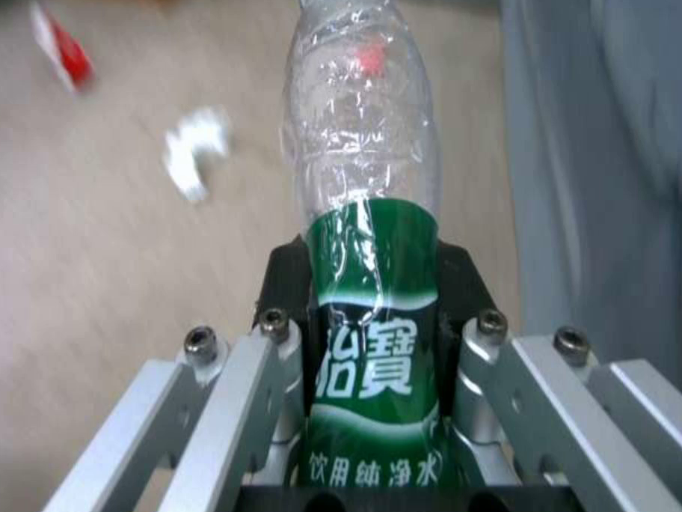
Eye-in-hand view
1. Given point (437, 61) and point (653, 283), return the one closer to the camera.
point (653, 283)
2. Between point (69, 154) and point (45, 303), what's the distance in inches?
10.0
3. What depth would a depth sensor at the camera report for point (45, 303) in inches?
19.2
